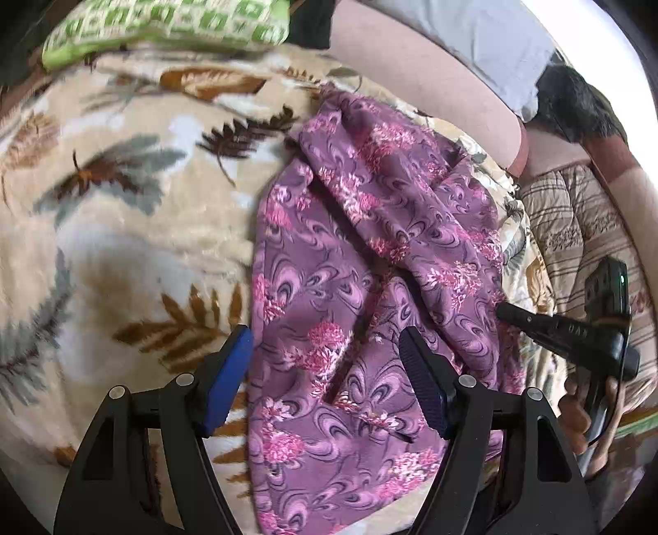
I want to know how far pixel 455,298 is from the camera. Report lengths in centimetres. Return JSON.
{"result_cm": 18.9}
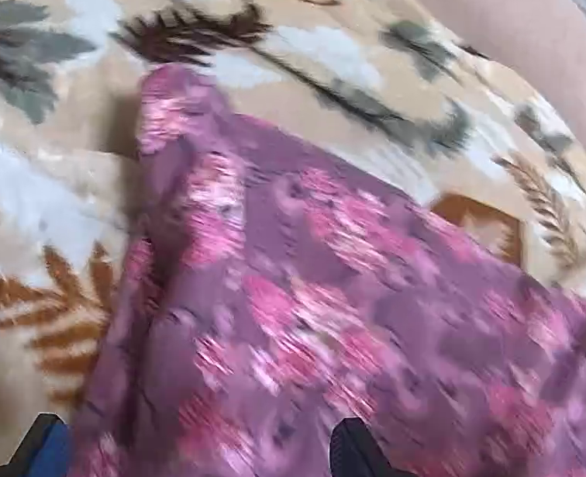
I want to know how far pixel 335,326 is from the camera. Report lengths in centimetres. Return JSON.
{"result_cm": 21.2}
